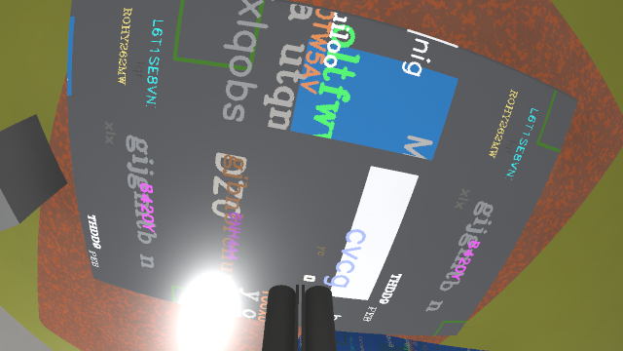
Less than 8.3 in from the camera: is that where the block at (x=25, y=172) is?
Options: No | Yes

Yes

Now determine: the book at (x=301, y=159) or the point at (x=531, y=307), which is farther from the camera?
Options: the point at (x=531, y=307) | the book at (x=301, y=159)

the point at (x=531, y=307)

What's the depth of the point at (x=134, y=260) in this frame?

6 in

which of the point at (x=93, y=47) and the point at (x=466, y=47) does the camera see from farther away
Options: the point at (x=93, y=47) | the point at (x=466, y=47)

the point at (x=466, y=47)

